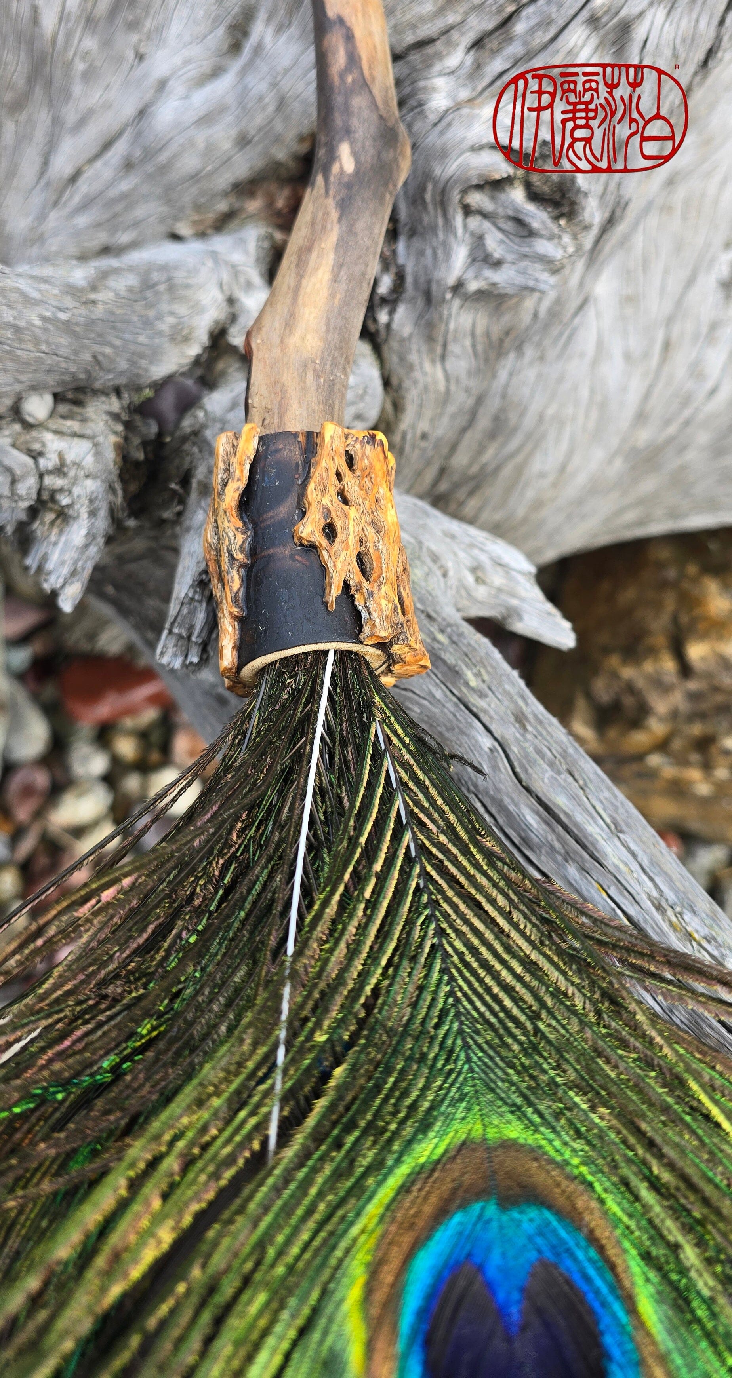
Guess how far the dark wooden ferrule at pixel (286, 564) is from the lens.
0.185 meters
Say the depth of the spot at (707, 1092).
0.143 meters
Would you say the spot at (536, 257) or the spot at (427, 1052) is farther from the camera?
the spot at (536, 257)
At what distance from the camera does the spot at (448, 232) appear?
0.246 meters
